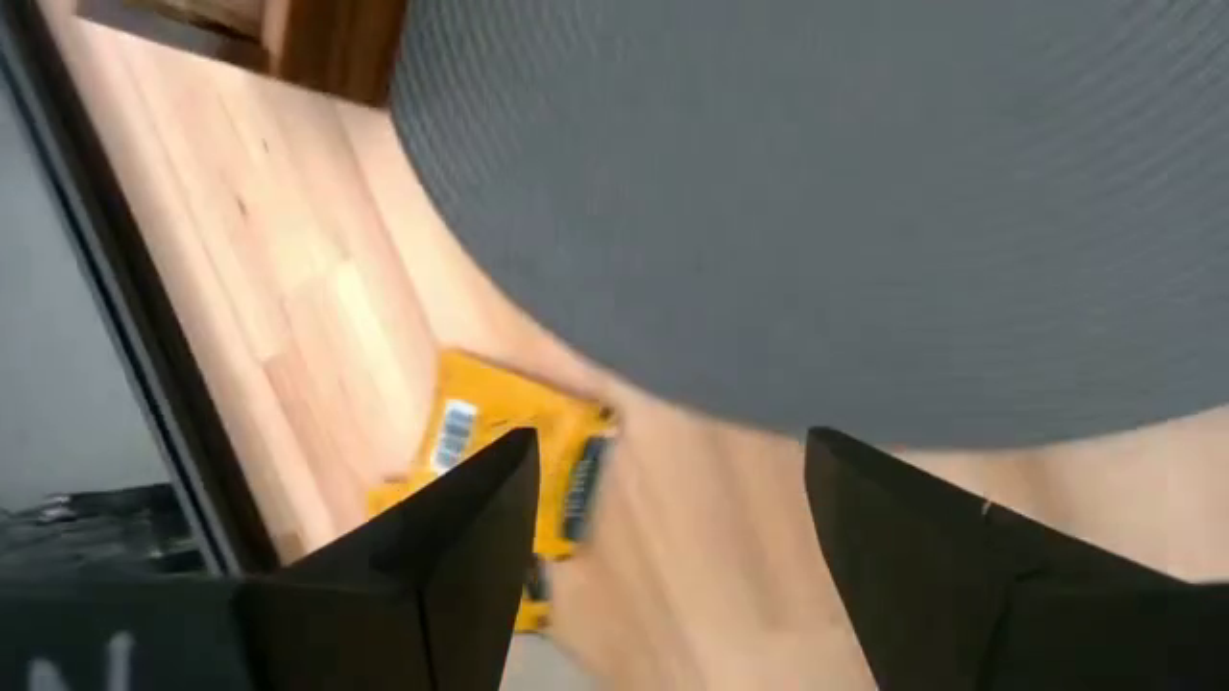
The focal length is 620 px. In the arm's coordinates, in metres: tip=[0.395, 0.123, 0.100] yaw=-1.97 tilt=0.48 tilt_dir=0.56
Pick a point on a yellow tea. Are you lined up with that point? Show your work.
Yellow tea: at (504, 407)
Going straight down, the gripper lands at: (775, 385)
Error right in the picture: about -0.100 m
Error up in the picture: about -0.013 m
Picture right, in the arm's axes = (cos(yaw), sin(yaw)) = (cos(-1.97), sin(-1.97)) = (-0.389, -0.921)
Picture up, in the arm's axes = (-sin(yaw), cos(yaw)) = (0.921, -0.389)
Move = error right * picture right + error up * picture up = -0.100 * (-0.389, -0.921) + (-0.013) * (0.921, -0.389) = (0.027, 0.097) m
New position = tip + move = (0.395, 0.123) + (0.027, 0.097) = (0.422, 0.220) m
Distance to move = sqrt(0.027^2 + 0.097^2) = 0.101 m
Lined up (within 0.02 m)? 0.101 >= 0.02, so no
